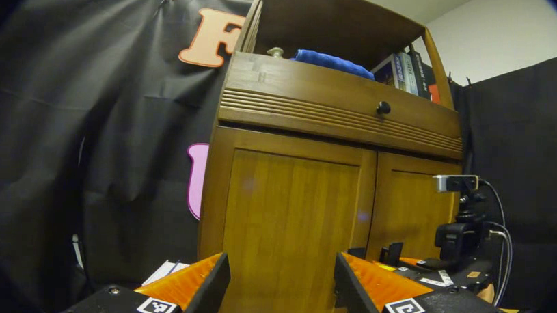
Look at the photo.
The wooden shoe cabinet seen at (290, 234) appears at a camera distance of 312 millimeters.
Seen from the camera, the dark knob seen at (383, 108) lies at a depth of 346 millimeters.
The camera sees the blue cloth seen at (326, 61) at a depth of 390 millimeters.
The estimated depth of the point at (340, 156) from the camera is 340 millimeters.
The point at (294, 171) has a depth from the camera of 325 millimeters.
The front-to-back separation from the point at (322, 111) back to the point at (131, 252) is 193 millimeters.
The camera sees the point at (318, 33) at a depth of 665 millimeters.
